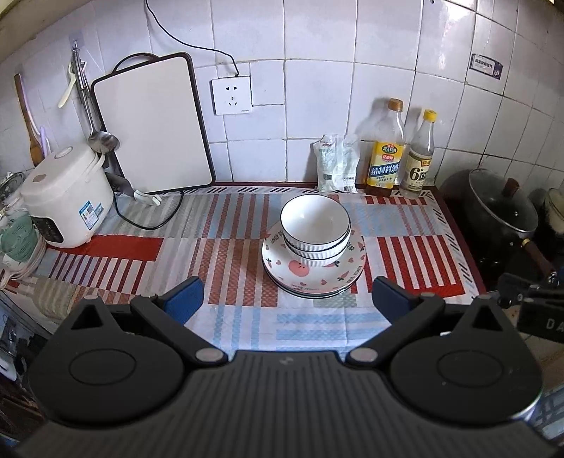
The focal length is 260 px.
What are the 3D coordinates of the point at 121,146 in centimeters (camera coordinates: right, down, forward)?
(-42.7, -19.1, 57.5)

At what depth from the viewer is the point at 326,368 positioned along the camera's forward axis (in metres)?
0.056

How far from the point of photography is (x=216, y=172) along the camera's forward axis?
0.699m

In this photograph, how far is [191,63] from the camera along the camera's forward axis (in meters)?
0.472

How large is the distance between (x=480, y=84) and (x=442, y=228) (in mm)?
400

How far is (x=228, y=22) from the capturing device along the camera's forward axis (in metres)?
0.419

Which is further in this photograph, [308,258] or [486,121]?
[486,121]

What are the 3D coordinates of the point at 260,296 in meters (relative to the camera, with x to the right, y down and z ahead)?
(-0.044, 0.143, 0.471)

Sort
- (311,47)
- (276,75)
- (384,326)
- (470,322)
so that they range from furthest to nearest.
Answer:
(276,75) → (311,47) → (384,326) → (470,322)

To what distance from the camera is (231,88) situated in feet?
1.731

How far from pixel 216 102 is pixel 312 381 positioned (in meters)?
0.604

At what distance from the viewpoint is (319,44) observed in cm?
45.6

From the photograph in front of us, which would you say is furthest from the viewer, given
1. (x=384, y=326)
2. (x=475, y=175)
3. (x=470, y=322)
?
(x=475, y=175)

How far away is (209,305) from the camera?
45.6 cm

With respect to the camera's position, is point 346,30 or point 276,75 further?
point 276,75

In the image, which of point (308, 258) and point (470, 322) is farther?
point (308, 258)

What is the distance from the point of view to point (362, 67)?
0.487m

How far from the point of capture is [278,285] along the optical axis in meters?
0.470

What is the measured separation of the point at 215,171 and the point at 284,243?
315 millimetres

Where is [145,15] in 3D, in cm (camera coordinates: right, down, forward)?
(-30.2, -44.4, 38.0)

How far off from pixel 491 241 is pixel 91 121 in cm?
106.5

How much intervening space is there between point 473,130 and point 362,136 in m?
0.340

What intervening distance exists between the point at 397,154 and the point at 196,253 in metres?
0.509
